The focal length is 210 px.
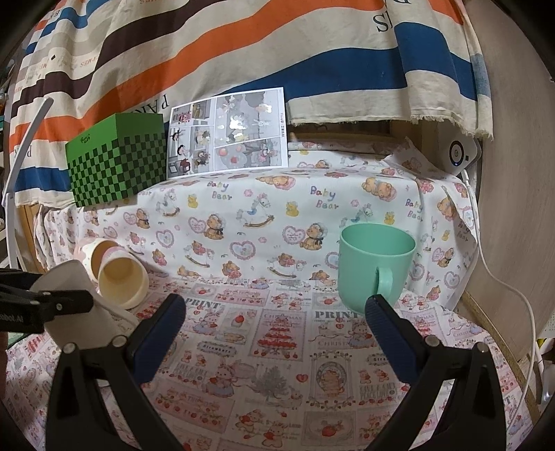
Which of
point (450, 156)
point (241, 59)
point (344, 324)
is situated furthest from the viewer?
point (241, 59)

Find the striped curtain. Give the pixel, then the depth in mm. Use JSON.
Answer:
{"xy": [242, 52], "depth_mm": 281}

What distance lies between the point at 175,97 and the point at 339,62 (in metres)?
0.321

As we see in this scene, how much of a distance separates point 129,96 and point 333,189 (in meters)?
0.430

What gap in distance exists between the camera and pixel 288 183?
250mm

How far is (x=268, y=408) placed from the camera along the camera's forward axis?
0.430 ft

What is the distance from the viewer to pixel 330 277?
0.298 metres

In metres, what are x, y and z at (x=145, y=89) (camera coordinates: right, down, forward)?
(-0.264, -0.293, 0.295)

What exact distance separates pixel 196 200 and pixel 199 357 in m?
0.194

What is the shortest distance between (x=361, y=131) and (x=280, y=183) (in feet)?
0.723

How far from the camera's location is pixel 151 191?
0.903 feet

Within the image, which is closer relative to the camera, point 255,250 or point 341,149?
point 255,250

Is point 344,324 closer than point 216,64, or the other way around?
point 344,324

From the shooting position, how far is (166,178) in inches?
14.05

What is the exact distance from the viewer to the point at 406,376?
55 millimetres

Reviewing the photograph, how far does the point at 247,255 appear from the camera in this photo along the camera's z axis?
11.68 inches

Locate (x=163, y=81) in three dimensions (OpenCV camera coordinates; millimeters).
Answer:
(-234, -318, 311)

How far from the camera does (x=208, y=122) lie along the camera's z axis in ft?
1.104
